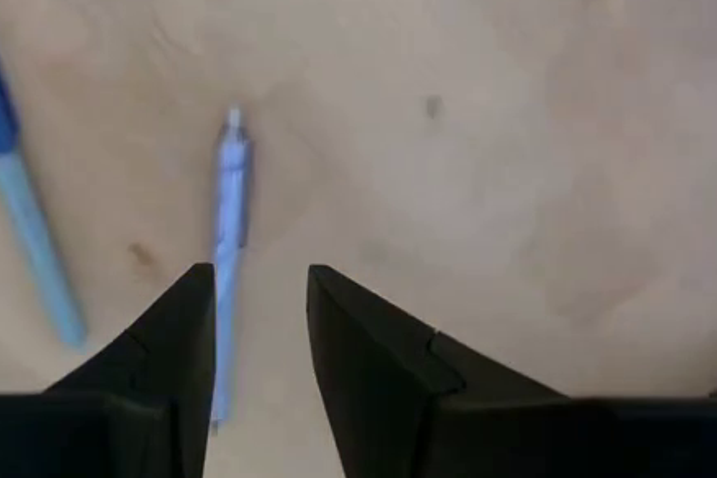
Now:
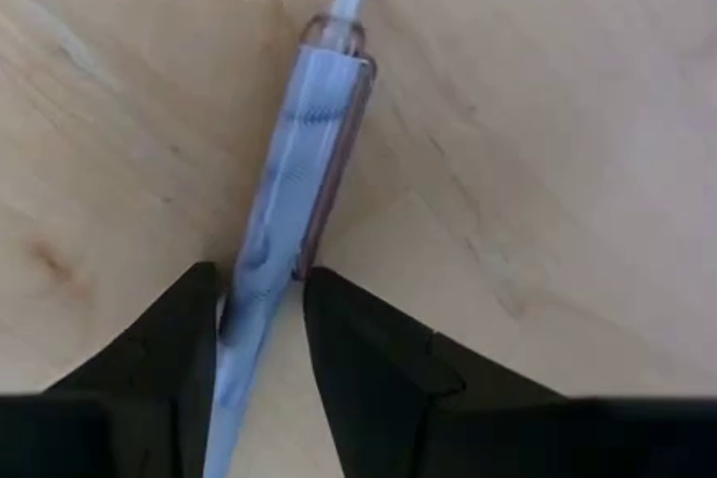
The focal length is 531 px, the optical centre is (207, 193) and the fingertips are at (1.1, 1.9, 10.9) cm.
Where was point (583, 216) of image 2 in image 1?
[399, 202]
